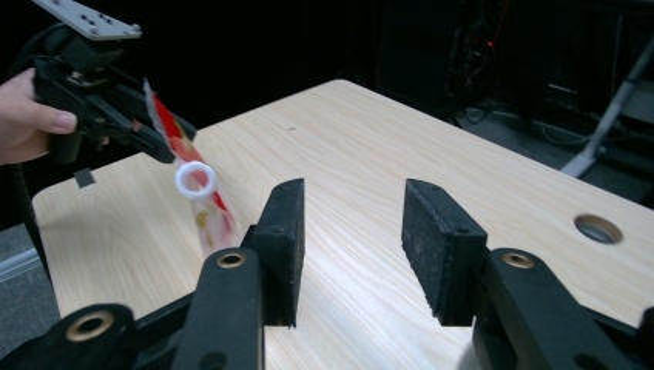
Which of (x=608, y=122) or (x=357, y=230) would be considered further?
(x=608, y=122)

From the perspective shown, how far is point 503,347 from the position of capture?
66 mm

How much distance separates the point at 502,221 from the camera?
1.351 ft

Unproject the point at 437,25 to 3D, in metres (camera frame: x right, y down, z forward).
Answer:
(0.484, -0.698, 1.443)

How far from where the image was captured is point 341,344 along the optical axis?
0.991ft

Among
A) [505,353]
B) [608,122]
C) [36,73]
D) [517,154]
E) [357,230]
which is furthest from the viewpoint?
[608,122]

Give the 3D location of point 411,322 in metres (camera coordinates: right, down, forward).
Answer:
(0.081, 0.130, 0.316)

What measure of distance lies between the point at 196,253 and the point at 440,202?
0.353 m

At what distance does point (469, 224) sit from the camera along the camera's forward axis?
77 mm

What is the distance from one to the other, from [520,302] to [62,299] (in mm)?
428

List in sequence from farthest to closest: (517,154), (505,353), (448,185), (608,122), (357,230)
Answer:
(608,122) → (517,154) → (448,185) → (357,230) → (505,353)

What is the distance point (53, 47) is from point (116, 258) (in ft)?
0.734

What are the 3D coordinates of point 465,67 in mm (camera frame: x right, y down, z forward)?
(764, -654, 1827)

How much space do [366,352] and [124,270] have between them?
0.896ft

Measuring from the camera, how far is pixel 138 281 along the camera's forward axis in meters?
0.356

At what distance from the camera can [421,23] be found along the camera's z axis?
146.2 cm

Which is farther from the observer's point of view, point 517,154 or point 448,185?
point 517,154

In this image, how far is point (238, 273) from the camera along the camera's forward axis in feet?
0.214

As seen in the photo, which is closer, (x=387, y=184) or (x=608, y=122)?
(x=387, y=184)

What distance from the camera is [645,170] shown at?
148.0 centimetres

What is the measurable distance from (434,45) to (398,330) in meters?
1.467

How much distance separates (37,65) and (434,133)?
514mm

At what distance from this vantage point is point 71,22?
0.860 feet
